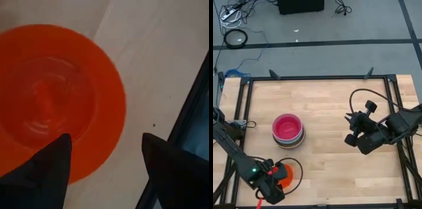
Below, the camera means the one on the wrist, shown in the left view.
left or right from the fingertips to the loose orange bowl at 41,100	left
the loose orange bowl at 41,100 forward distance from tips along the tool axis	7.1 cm
